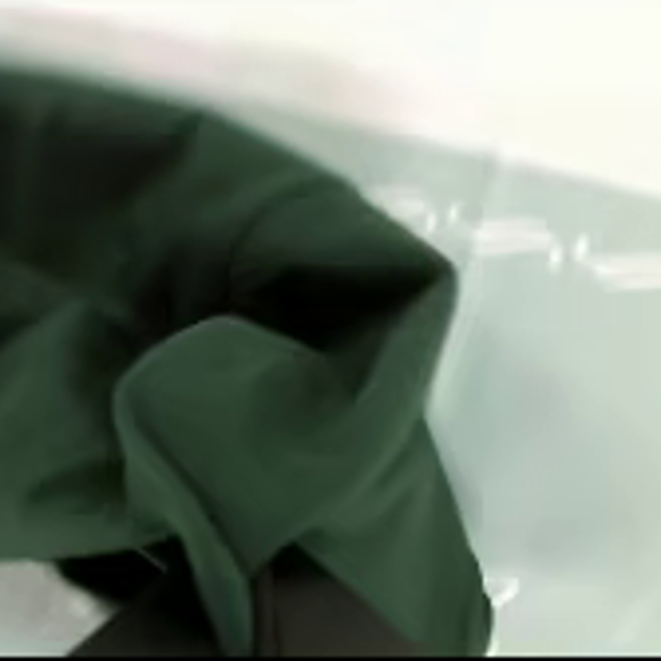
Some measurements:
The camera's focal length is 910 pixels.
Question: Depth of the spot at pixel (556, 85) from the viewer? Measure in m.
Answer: Depth: 0.245 metres.

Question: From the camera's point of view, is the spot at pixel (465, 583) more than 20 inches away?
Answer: No.

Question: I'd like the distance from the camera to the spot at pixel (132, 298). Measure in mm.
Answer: It's roughly 268 millimetres from the lens.

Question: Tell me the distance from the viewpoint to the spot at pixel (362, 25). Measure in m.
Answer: That's 0.259 metres.

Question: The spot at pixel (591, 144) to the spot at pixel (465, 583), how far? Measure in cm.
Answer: My estimate is 13.1 centimetres.

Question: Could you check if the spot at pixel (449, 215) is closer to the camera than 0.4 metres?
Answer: Yes.

